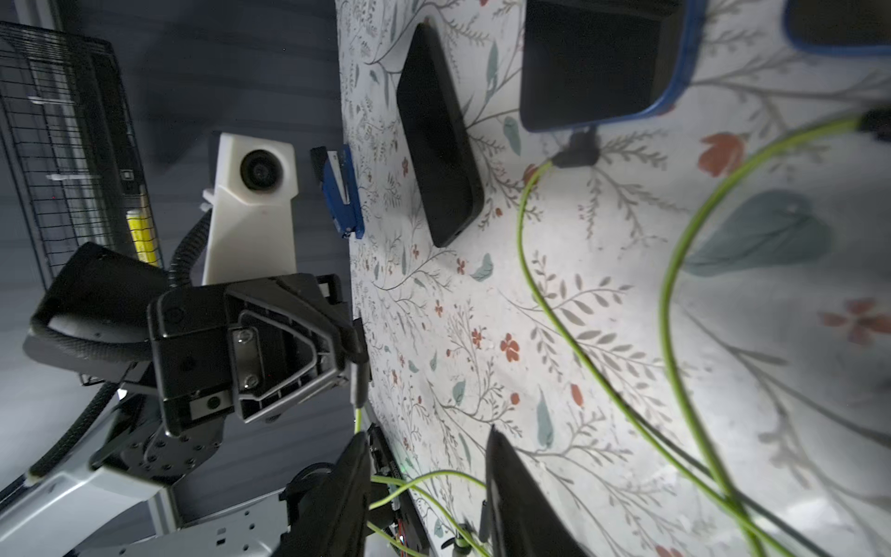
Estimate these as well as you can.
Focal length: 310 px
### Side offset from my fingertips to the black plug @ <583, 152>? Give it in centimeters. Just the number. Use signs: + is left.
-6.0

### Side offset from my fingertips to the black phone @ <447, 172>? Give it in centimeters. Just the number. Count left as positive.
-0.9

### What forward distance along the approach axis separates the fingertips from the black phone @ <447, 172>? Give it in centimeters. Just the number.
16.4

### Give the along-axis distance from the fingertip plane to the black plug @ <583, 152>. Give it in centimeters. Just the number.
7.2

### wrist view, how much up or down to line the jaws with the black plug @ <583, 152>? Give it in centimeters. Just the number. Use signs: + is down.
-7.2

### which way in the cam pic up or down so the jaws face the black phone @ <447, 172>
up

